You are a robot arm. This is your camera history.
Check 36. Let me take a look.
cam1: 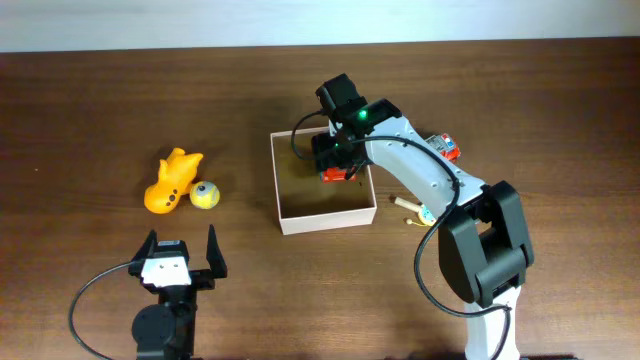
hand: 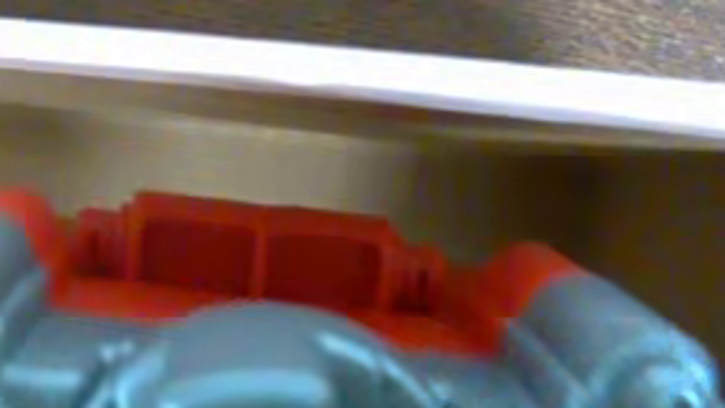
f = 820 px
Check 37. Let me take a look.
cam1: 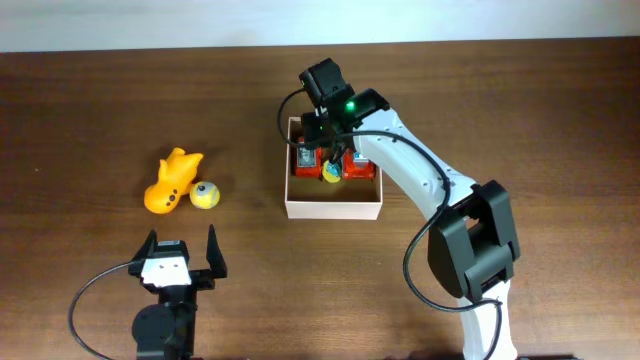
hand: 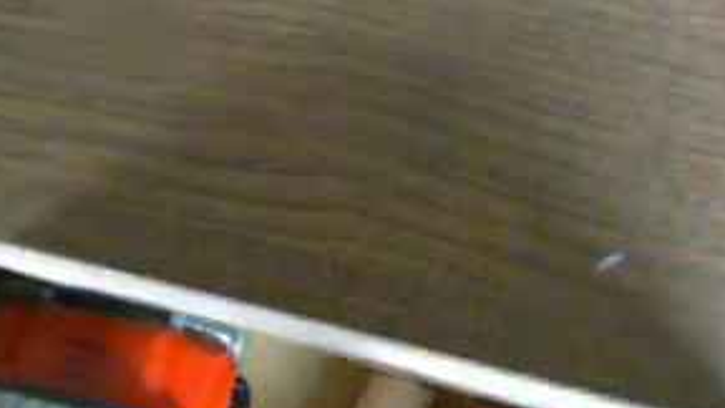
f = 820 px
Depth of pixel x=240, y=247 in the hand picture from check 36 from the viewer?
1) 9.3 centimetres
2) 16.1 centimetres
1)
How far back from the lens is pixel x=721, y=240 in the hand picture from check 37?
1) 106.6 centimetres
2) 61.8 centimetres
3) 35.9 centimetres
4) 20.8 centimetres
4)
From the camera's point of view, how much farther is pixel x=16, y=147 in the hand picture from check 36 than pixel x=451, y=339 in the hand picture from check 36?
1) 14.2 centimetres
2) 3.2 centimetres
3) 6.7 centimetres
3)
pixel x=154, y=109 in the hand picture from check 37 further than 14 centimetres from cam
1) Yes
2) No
1)
